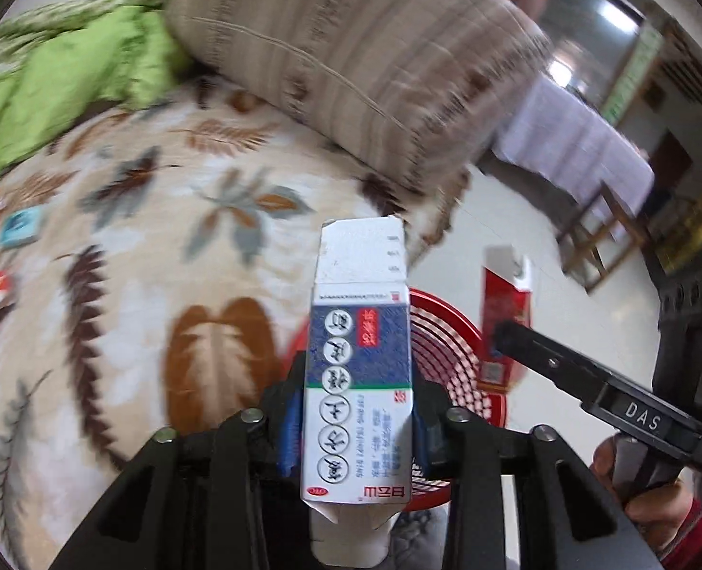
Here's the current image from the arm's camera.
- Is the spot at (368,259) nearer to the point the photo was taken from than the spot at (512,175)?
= Yes
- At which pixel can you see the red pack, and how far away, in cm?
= (505,313), 14.7 cm
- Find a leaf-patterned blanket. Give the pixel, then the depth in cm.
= (164,250), 24.8 cm
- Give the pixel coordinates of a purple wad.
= Not in the image
